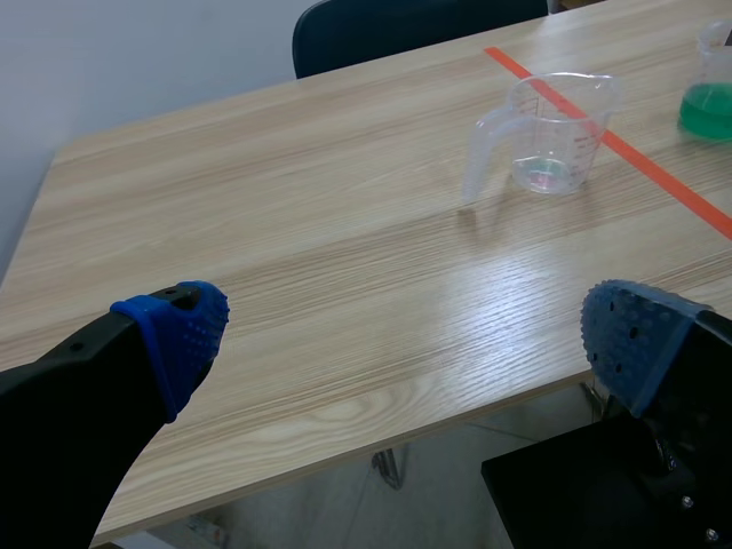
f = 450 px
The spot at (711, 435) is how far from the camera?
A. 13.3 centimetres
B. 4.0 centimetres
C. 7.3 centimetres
C.
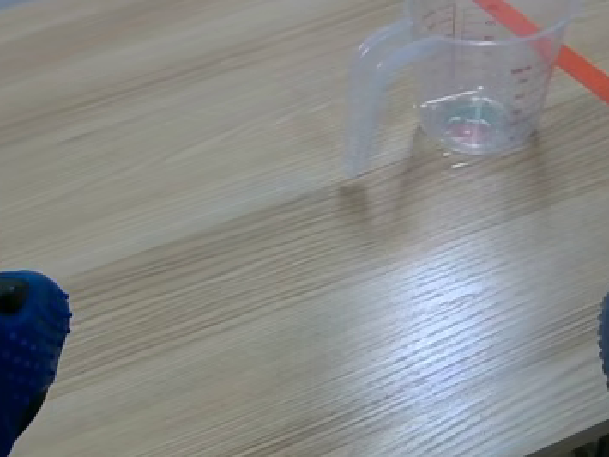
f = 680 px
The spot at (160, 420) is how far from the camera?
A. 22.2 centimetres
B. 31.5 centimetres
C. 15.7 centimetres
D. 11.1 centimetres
B.
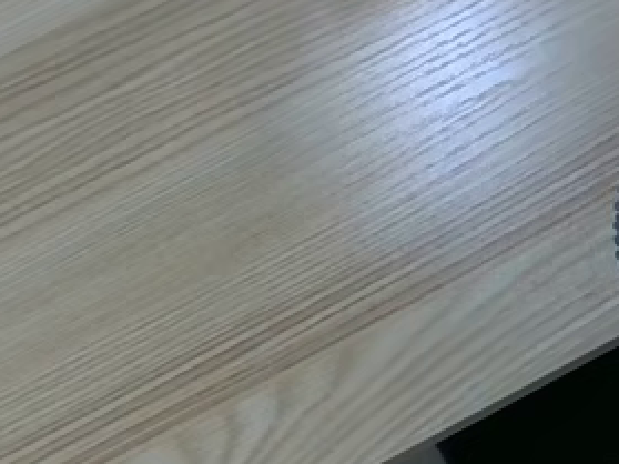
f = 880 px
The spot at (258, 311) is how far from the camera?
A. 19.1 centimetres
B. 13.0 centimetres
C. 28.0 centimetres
C.
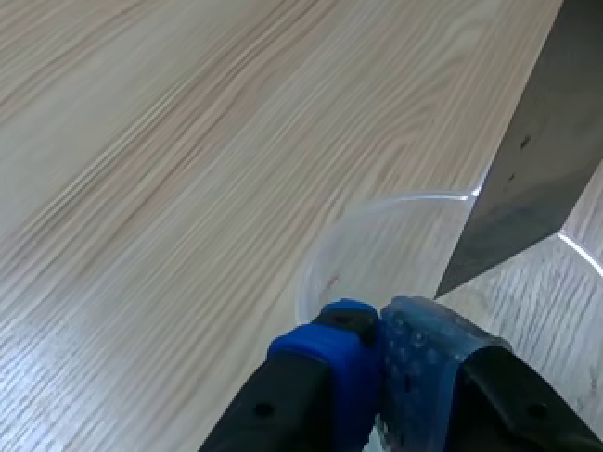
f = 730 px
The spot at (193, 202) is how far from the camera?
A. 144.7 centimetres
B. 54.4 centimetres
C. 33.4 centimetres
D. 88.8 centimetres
C.
